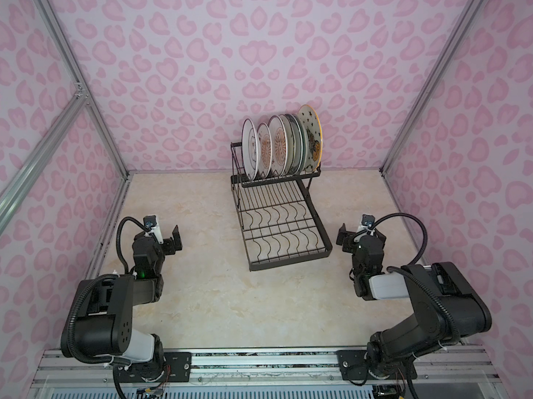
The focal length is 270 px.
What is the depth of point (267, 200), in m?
1.097
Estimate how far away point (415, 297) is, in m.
0.499
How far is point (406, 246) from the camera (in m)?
0.987
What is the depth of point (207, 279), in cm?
91.5
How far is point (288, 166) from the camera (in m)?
0.840
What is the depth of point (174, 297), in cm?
87.8
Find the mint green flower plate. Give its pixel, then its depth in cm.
(299, 164), 84.1 cm
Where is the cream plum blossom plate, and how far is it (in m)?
(289, 165), 0.837 m
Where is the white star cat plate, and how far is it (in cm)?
(315, 148), 86.8 cm
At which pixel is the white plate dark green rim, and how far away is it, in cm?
(298, 163), 84.1 cm
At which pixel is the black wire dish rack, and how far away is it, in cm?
(282, 223), 102.7 cm
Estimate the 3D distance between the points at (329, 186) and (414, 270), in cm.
69.5
